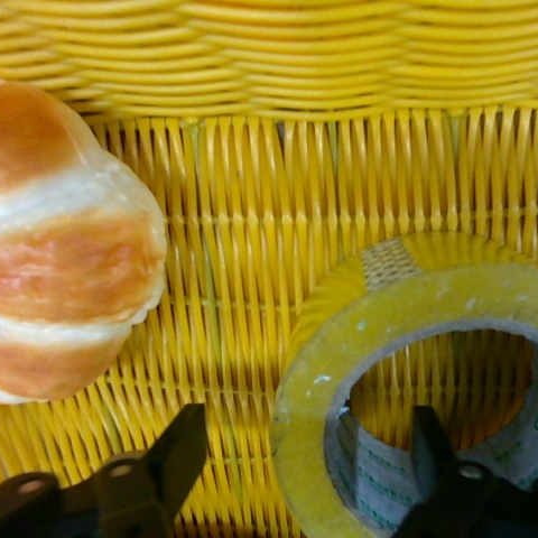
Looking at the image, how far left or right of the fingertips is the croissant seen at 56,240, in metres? Just about 0.06 metres left.
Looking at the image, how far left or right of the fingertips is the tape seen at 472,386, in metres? Just about 0.06 metres right.
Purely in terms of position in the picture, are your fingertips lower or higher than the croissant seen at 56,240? The fingertips are lower in the picture.
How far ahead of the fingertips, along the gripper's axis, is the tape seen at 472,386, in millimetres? 8 millimetres more.
